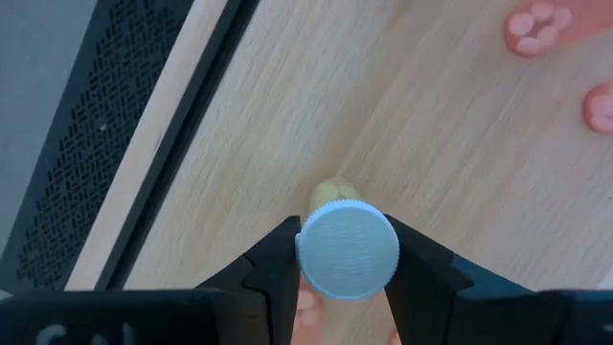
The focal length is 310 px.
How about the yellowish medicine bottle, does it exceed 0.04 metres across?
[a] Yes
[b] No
[b] No
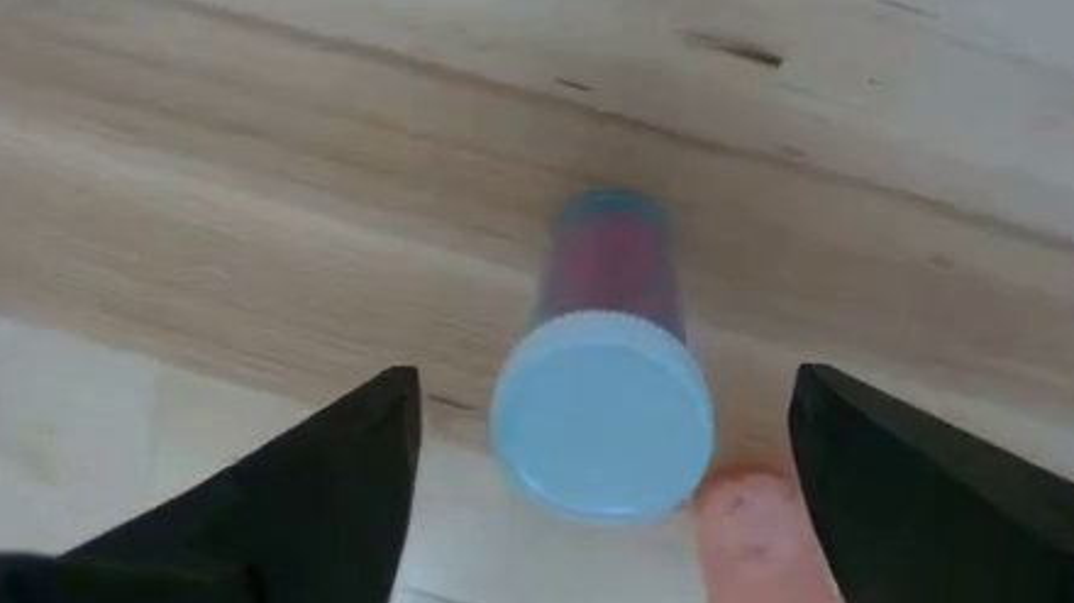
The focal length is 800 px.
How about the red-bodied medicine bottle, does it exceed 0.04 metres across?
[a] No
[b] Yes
[a] No
